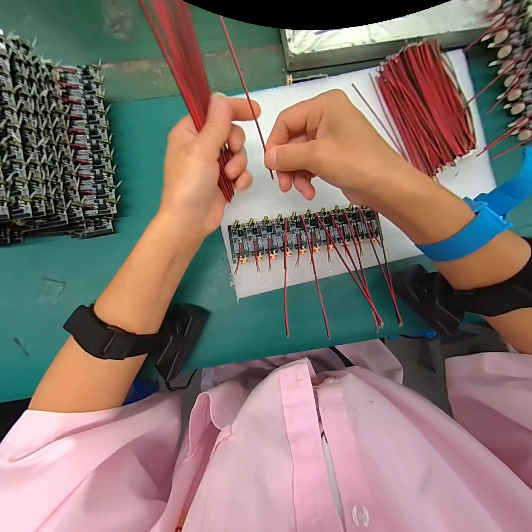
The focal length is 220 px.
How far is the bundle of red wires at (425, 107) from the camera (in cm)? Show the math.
Endpoints: (401, 49), (452, 163)
Actual size ≈ 13.7 cm
Size in pixels = √((452 - 401)² + (163 - 49)²) = 125 px
Distance = focal length · actual size / size in pixels = 220 · 13.7 / 125 = 24.1 cm
